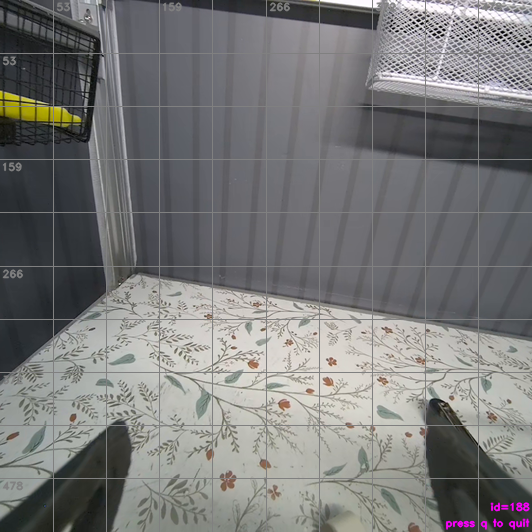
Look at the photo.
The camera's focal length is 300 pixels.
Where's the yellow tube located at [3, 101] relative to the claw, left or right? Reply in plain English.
My answer: left.
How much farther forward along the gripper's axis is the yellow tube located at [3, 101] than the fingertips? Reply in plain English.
0.171 m forward.
